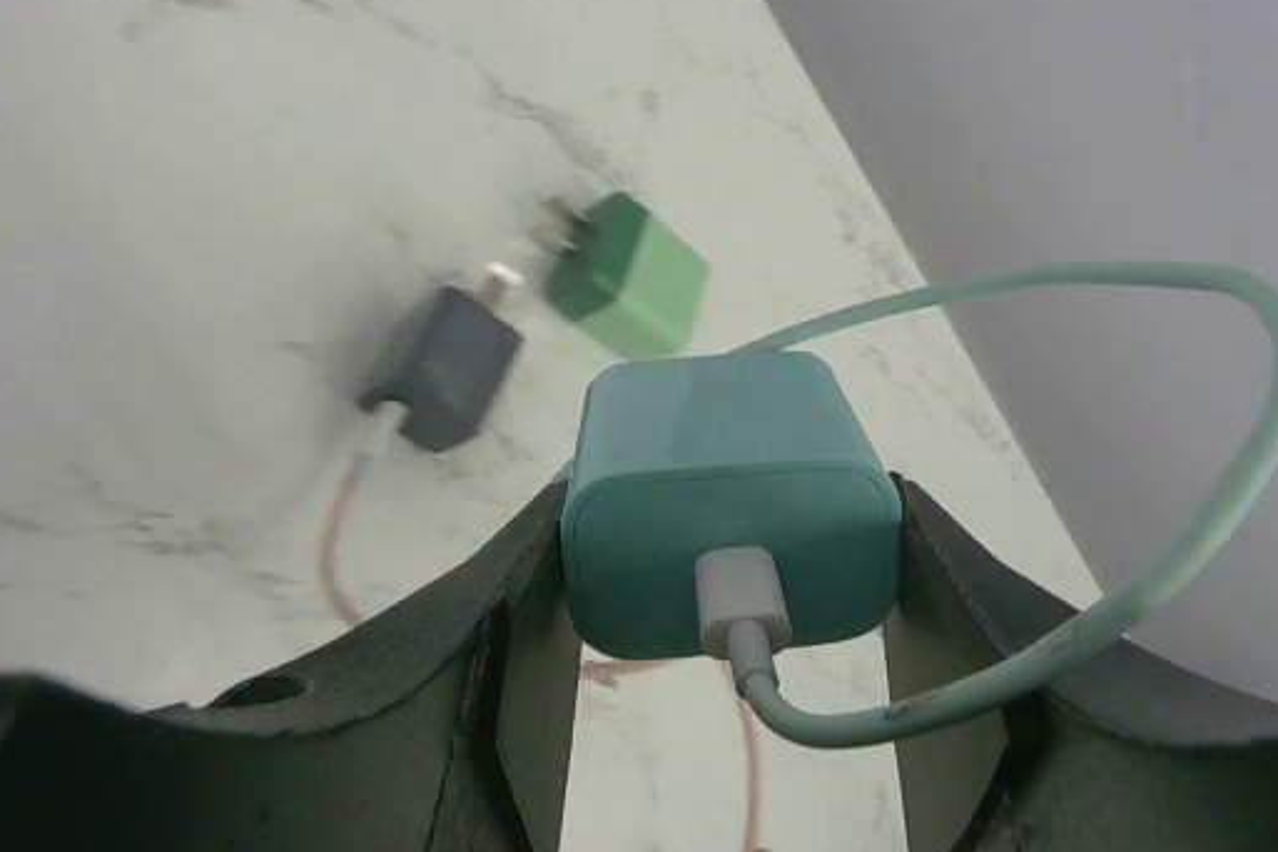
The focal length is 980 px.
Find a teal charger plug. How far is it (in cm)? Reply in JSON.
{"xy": [733, 506], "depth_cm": 12.1}
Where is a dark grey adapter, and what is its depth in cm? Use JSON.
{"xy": [442, 364], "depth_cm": 25.6}
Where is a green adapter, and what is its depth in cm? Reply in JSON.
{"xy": [626, 270], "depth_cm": 31.3}
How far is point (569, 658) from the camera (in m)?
0.127
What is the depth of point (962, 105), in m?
0.514
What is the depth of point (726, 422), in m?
0.134
